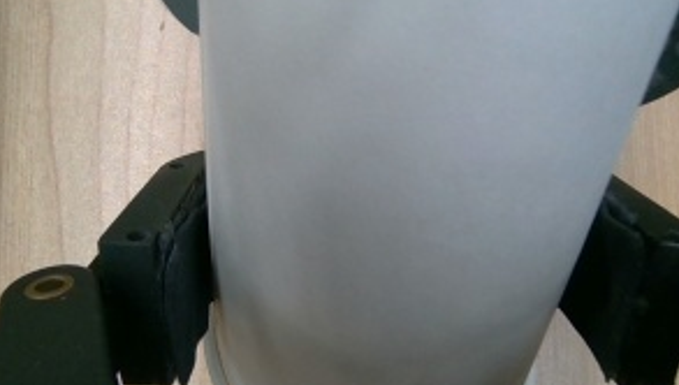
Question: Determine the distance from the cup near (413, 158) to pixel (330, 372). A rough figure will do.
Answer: 3 centimetres

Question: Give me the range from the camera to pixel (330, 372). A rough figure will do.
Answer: 6 centimetres

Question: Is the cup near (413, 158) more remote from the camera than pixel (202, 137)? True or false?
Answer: false

